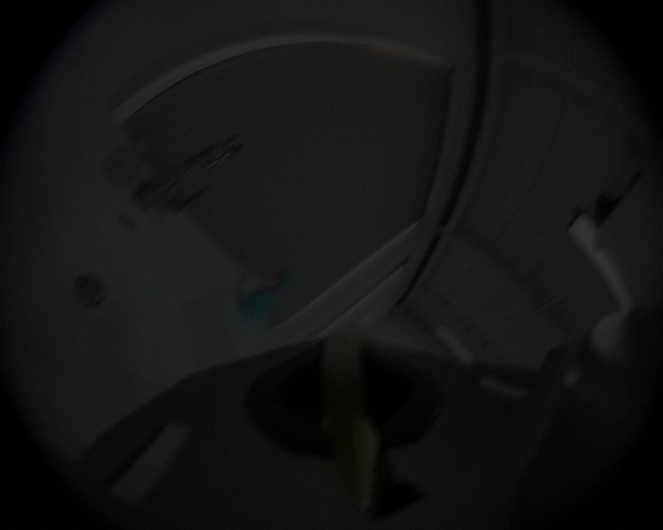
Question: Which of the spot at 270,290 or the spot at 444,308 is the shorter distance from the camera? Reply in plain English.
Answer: The spot at 270,290, it seems.

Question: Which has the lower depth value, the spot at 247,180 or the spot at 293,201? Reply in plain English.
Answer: The spot at 247,180.

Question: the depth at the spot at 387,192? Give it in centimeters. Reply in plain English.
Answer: Somewhere near 105.1 centimetres.

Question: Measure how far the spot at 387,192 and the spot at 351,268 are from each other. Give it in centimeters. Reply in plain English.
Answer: Looks like 73.7 centimetres.

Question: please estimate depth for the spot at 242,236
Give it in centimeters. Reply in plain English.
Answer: Its depth is about 62.5 centimetres.

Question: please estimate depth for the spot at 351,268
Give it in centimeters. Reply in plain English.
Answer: The spot at 351,268 sits about 147.2 centimetres away.

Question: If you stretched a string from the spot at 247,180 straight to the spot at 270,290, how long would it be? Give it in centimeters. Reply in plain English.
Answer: The distance is about 41.2 centimetres.

